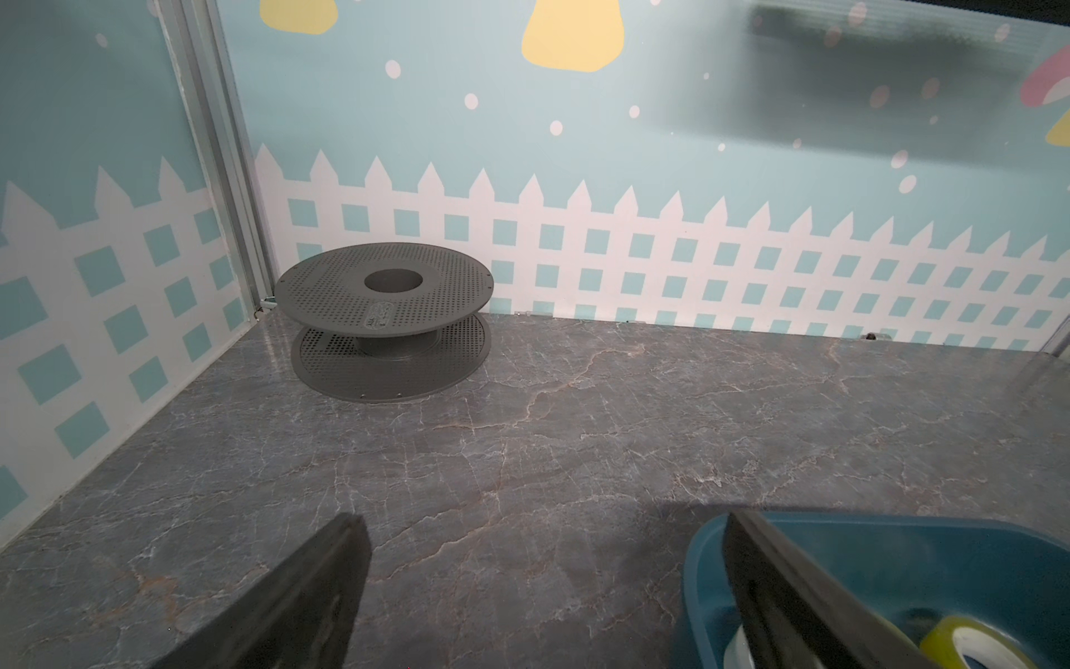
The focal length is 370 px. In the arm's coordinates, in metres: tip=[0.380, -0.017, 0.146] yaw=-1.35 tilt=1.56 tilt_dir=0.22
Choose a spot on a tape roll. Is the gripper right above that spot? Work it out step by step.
Tape roll: pixel (960, 639)
Where the gripper would land: below the image
Gap right in the image ≈ 0.247 m
Gap up in the image ≈ 0.045 m
Image right, in the arm's axes = (cos(yaw), sin(yaw)) = (cos(-1.35), sin(-1.35)) = (0.219, -0.976)
Image up, in the arm's axes = (-sin(yaw), cos(yaw)) = (0.976, 0.219)
Move = gap right · image right + gap up · image up = 0.247 · (0.219, -0.976) + 0.045 · (0.976, 0.219) = (0.098, -0.231) m
Target = tip + move = (0.380, -0.017) + (0.098, -0.231) = (0.478, -0.248) m
Length of the move = √(0.098² + (-0.231)²) = 0.251 m
Lined up (within 0.02 m)? 0.251 ≥ 0.02, so no
